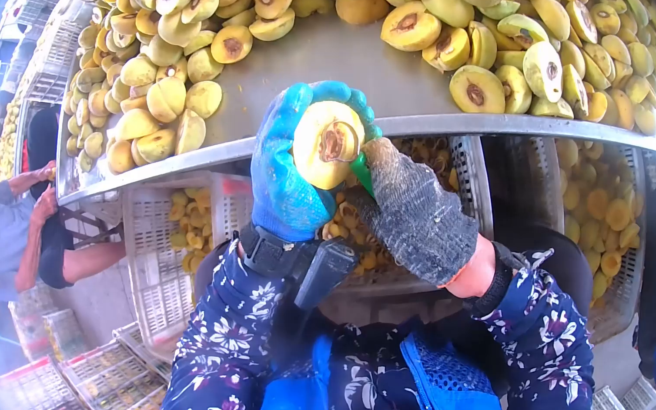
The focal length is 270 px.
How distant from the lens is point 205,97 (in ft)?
1.10

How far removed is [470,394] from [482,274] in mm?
96

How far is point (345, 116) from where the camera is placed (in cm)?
20.5

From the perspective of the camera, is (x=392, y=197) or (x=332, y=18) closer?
(x=392, y=197)

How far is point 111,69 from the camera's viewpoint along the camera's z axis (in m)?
0.37

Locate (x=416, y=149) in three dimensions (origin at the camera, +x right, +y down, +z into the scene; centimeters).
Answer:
(20.2, -12.7, 57.8)

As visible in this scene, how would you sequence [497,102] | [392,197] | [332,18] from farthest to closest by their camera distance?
[332,18]
[497,102]
[392,197]

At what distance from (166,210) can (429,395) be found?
0.86 metres

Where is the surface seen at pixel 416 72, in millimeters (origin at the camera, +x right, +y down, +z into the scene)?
(120, -177, 311)

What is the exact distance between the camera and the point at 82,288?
1306mm

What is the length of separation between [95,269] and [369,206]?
0.83 m

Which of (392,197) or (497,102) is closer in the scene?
(392,197)

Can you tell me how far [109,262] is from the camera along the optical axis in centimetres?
61.3

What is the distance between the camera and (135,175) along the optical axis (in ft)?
1.44

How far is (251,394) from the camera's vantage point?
8.16 inches

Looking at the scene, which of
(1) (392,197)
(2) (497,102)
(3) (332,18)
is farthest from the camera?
(3) (332,18)

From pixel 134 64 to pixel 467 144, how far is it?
0.59 metres

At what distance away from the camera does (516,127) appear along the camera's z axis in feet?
0.72

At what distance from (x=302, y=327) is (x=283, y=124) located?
195 mm

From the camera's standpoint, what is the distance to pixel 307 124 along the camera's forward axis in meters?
0.19

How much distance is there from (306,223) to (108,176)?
21.41 inches

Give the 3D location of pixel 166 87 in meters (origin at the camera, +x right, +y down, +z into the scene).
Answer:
(-0.234, -0.179, 0.313)
